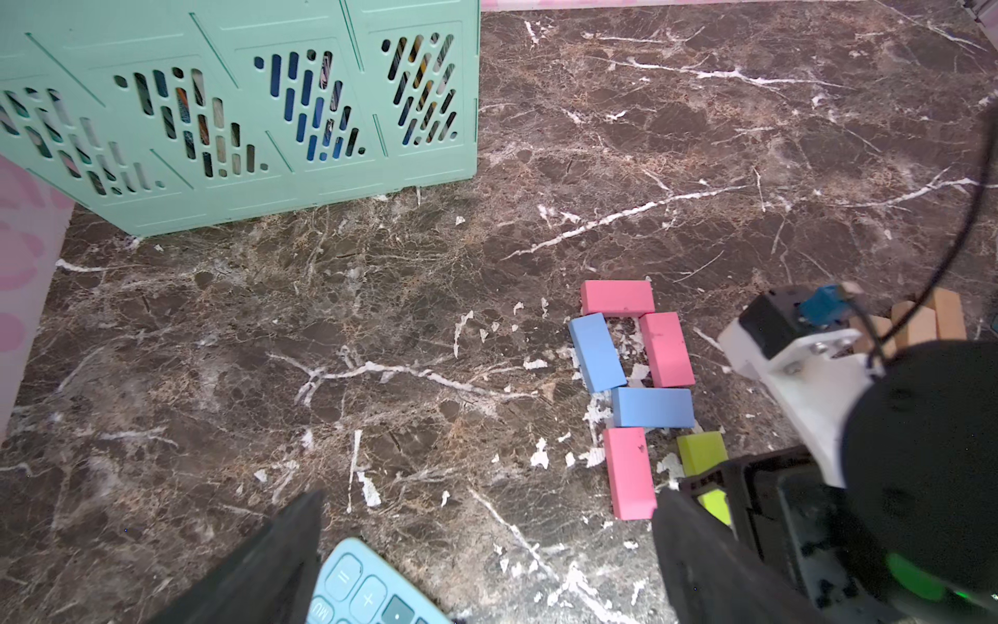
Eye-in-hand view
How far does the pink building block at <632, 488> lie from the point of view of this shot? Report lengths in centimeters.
26.1 centimeters
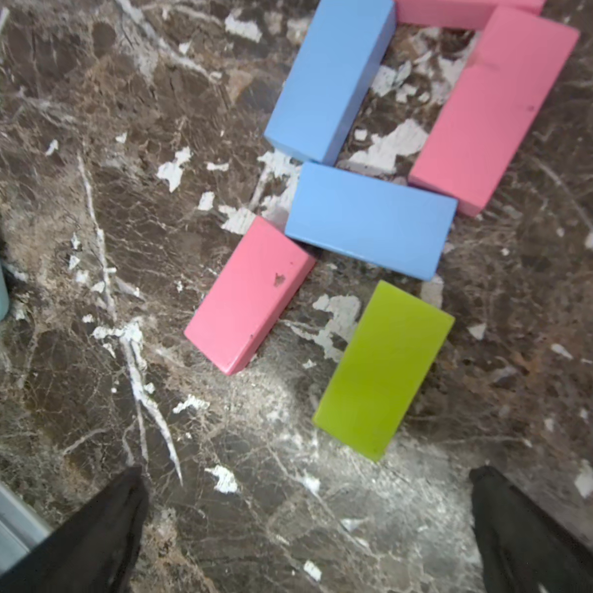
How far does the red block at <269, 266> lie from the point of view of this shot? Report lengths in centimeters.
13.8 centimeters
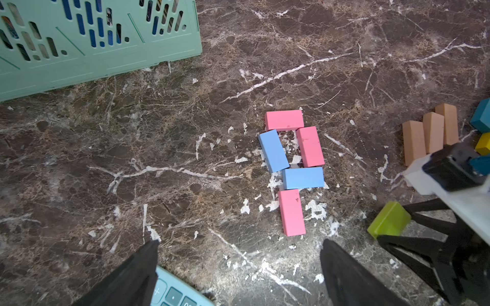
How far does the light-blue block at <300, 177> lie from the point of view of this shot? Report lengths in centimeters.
26.0 centimeters
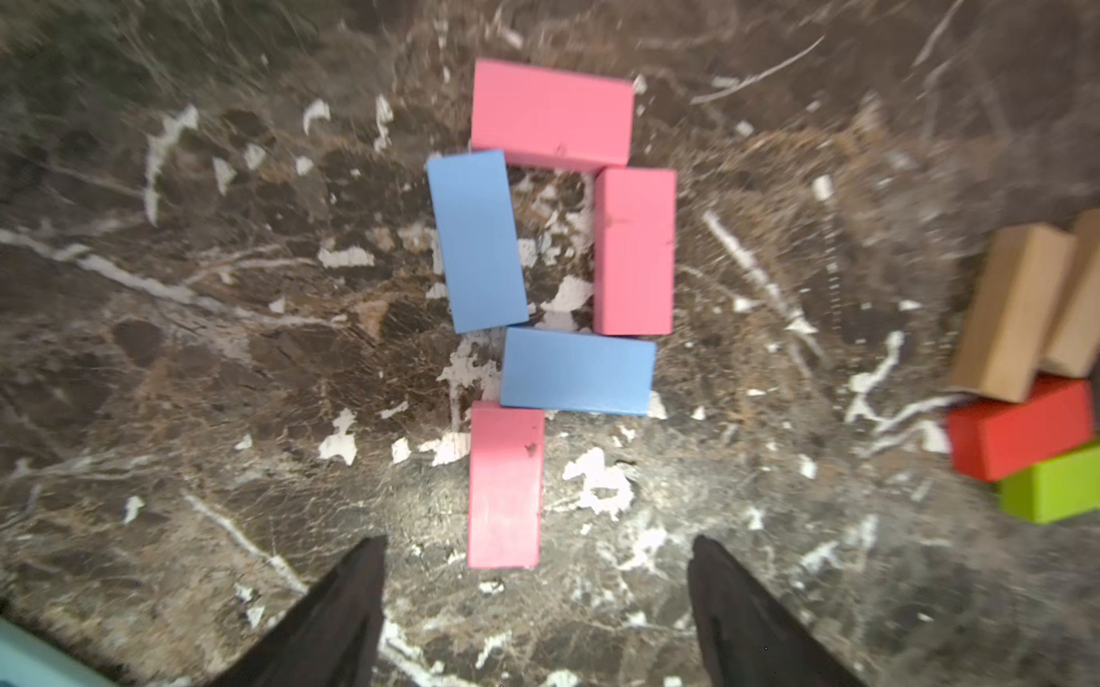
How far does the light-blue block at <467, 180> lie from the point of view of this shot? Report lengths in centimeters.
14.0 centimeters
